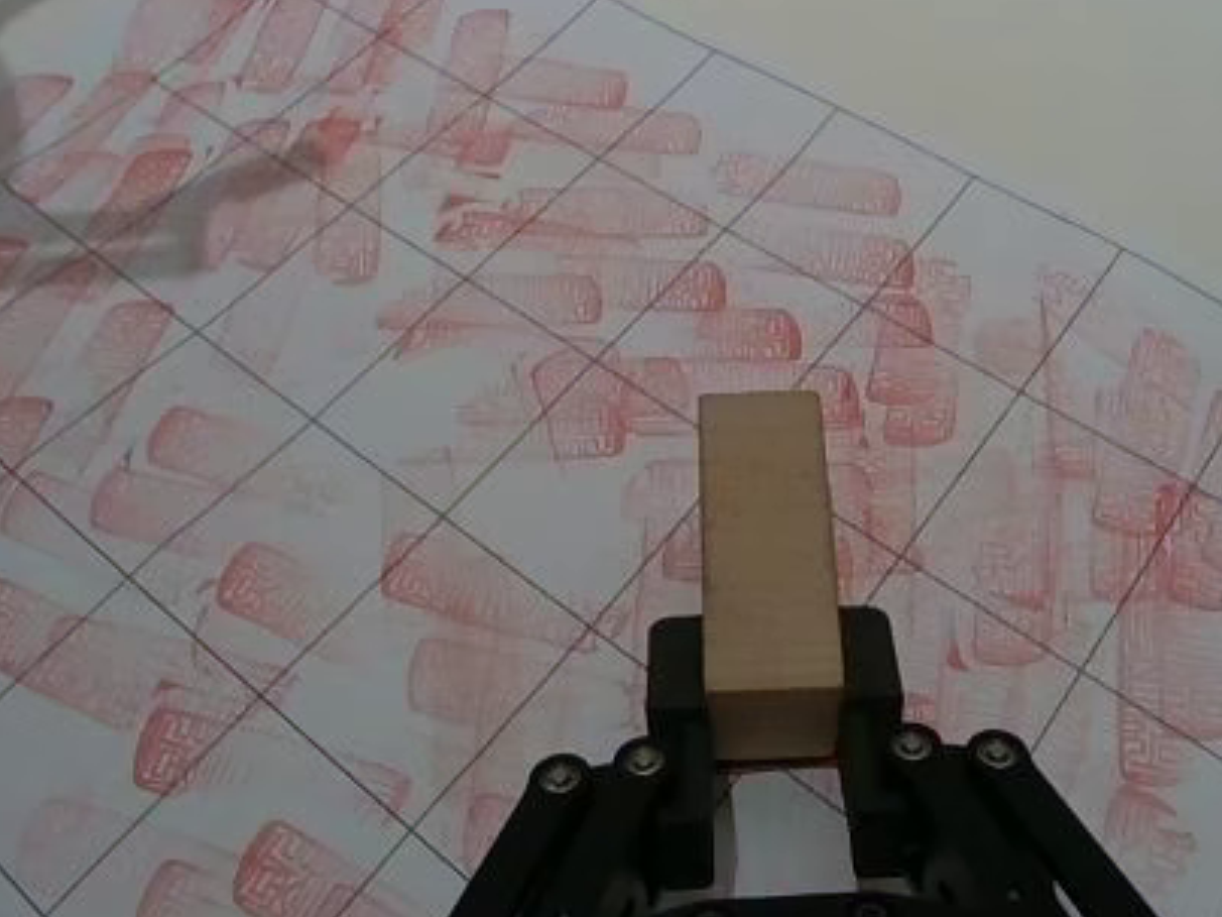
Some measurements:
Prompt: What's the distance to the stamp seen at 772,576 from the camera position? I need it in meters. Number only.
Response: 0.167

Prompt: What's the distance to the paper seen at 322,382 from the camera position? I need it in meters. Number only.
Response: 0.221

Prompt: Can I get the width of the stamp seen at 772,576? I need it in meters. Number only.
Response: 0.019

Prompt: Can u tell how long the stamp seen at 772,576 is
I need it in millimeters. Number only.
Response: 54

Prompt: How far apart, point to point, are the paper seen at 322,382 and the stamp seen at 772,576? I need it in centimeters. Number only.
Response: 10.1

